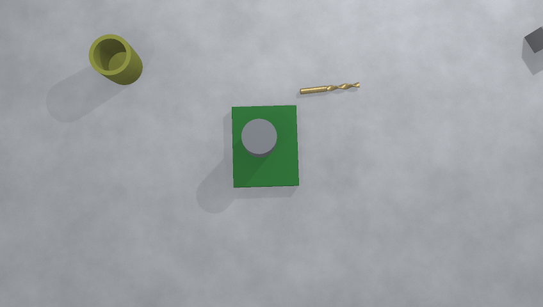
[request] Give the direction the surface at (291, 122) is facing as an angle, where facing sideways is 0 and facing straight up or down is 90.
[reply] 90°
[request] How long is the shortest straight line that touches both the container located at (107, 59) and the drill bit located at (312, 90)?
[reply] 172 millimetres
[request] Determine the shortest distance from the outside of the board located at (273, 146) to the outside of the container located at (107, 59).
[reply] 106 millimetres
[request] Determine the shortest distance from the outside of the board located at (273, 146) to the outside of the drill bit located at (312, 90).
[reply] 14 millimetres
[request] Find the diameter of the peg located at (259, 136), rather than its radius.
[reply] 34 millimetres
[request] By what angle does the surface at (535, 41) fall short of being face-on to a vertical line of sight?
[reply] 90°
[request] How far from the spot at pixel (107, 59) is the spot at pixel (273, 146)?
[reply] 205 millimetres
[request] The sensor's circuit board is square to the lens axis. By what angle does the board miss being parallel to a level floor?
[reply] 5°
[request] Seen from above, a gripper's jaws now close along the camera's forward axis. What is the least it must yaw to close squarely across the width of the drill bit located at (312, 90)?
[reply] 7°
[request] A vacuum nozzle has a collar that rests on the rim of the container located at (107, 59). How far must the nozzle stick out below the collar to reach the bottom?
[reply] 38 millimetres
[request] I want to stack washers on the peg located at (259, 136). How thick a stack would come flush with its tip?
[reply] 39 millimetres
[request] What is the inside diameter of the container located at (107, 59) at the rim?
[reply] 33 millimetres
